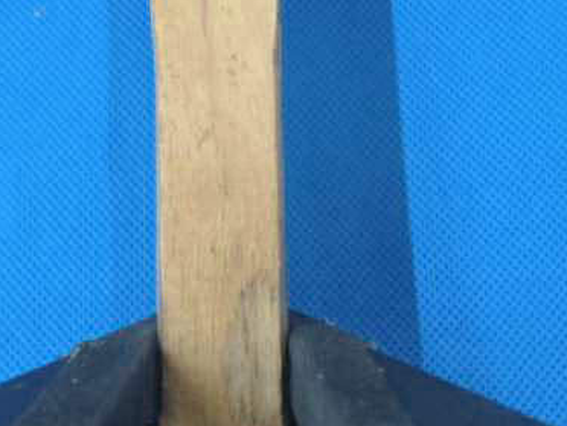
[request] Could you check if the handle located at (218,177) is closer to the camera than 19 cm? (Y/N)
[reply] Y
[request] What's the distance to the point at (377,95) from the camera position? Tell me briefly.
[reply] 18.4 cm.
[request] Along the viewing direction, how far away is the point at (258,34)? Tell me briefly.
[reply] Looks like 13.4 cm.
